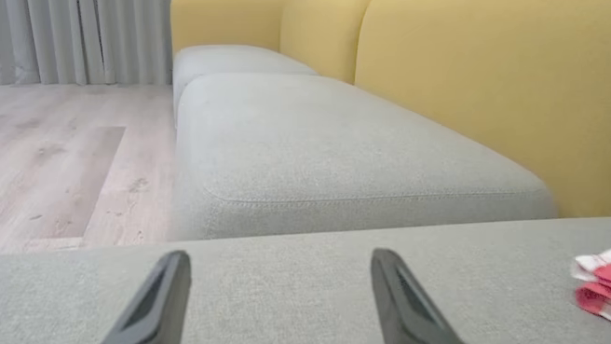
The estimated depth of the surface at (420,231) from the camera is 43.0 centimetres.
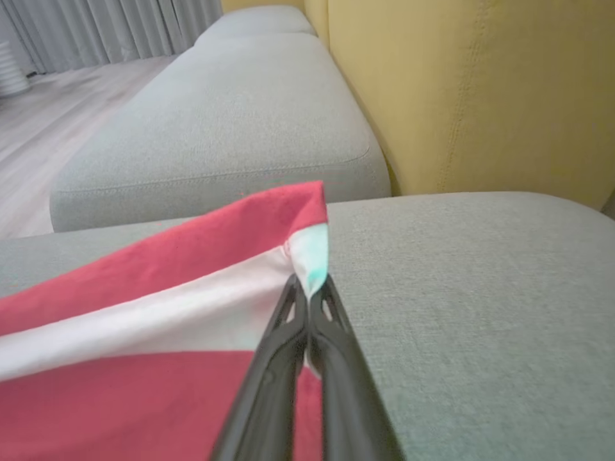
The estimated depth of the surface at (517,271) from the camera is 23.1 centimetres.
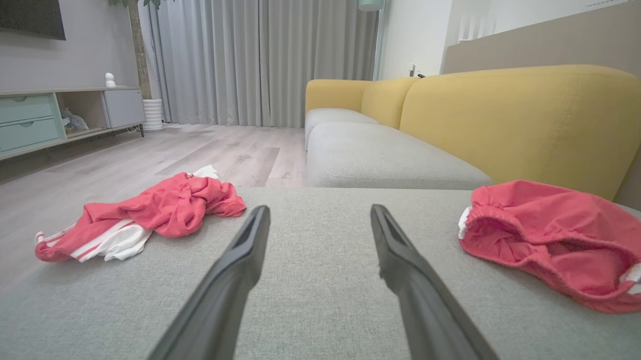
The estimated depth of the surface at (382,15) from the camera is 333.2 centimetres.
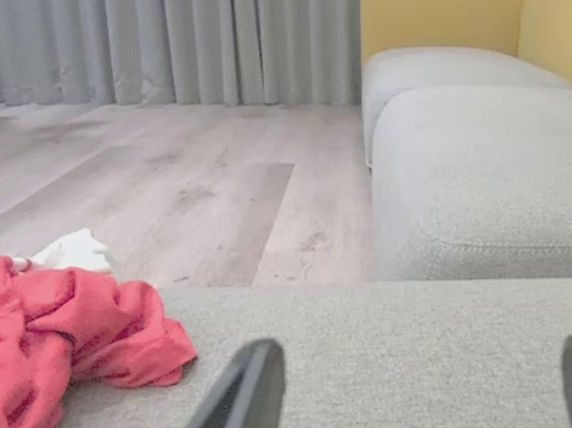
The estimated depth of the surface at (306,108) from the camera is 371.6 centimetres.
